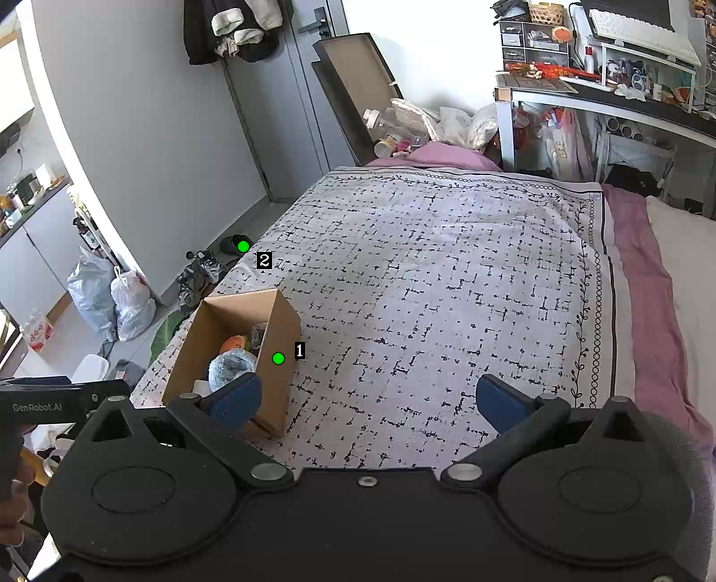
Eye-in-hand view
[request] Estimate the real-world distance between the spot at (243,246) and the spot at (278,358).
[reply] 128.6 centimeters
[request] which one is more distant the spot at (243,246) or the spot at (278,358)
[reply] The spot at (243,246)
